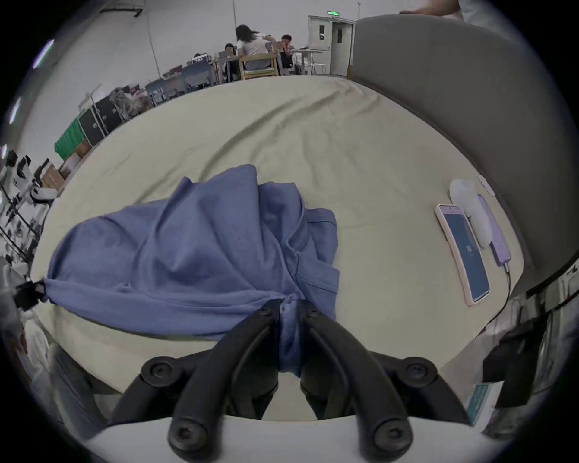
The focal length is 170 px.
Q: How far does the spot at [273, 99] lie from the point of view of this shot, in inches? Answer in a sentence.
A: The spot at [273, 99] sits 18.2 in from the camera.
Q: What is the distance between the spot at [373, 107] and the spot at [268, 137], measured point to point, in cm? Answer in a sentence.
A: Measured in 3D, the distance from the spot at [373, 107] to the spot at [268, 137] is 44.1 cm.
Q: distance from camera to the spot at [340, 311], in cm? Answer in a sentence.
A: From the viewpoint of this photo, the spot at [340, 311] is 14.2 cm away.
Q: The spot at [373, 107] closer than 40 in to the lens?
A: yep
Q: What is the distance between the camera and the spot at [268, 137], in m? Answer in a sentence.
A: Measured from the camera, the spot at [268, 137] is 0.300 m away.
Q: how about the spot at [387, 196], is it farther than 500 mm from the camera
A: nope
